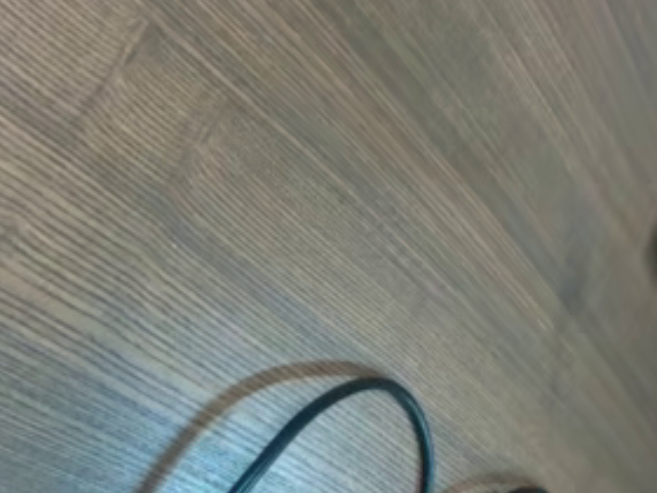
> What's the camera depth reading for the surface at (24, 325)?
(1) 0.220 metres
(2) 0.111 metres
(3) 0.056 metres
(1) 0.220 metres
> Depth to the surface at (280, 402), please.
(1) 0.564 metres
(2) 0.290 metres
(2) 0.290 metres
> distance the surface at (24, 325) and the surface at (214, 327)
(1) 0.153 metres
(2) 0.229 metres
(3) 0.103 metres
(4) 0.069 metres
(4) 0.069 metres
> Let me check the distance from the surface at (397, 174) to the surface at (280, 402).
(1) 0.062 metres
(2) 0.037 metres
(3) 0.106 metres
(3) 0.106 metres
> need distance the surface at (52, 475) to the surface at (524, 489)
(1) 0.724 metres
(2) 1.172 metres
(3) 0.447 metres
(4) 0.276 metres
(4) 0.276 metres
